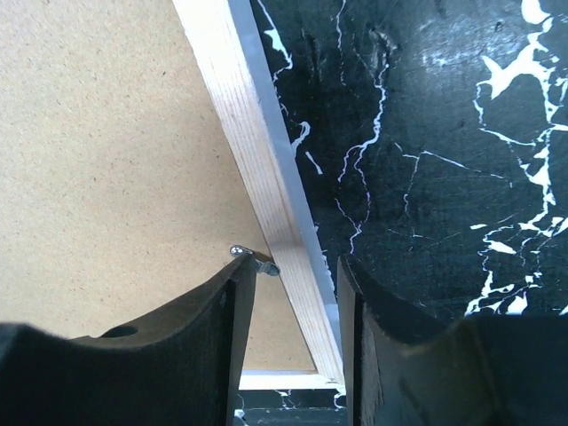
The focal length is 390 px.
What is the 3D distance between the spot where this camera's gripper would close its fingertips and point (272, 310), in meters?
0.059

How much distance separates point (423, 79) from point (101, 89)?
114 mm

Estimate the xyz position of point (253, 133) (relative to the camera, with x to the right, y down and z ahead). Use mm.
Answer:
(-11, -29, 140)

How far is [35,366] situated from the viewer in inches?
1.50

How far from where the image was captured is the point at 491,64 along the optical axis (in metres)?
0.118

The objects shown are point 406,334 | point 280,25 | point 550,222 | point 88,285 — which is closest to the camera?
point 406,334

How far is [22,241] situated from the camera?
0.661ft

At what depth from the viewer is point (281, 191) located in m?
0.153

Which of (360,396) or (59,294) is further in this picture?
(59,294)

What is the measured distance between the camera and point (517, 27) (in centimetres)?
11.1

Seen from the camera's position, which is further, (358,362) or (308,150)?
(308,150)

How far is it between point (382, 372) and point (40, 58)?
0.152 m

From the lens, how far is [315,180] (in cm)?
15.7

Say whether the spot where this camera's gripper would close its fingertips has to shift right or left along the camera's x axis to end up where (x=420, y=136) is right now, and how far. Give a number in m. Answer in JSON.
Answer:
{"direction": "right", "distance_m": 0.046}

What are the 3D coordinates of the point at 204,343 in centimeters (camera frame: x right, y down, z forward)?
(-1.6, 2.7, 8.1)

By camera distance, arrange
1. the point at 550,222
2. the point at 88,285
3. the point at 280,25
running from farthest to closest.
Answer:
the point at 88,285, the point at 550,222, the point at 280,25

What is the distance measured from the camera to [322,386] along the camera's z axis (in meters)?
0.248

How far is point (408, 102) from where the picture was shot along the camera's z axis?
0.429 ft

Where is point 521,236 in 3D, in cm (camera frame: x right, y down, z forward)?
(10.1, 1.0, 15.5)

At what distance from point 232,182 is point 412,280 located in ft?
0.318

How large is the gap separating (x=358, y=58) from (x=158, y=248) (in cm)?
12.4

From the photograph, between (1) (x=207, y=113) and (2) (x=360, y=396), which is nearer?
(2) (x=360, y=396)

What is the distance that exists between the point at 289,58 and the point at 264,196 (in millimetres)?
53

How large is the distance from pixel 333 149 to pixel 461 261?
80mm

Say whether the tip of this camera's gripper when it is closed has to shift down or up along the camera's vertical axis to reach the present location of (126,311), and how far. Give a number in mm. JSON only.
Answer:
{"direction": "down", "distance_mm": 37}

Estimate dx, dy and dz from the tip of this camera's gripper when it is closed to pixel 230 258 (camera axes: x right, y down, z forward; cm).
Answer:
(-2.9, 0.2, 3.4)

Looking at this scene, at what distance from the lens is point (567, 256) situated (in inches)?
6.16
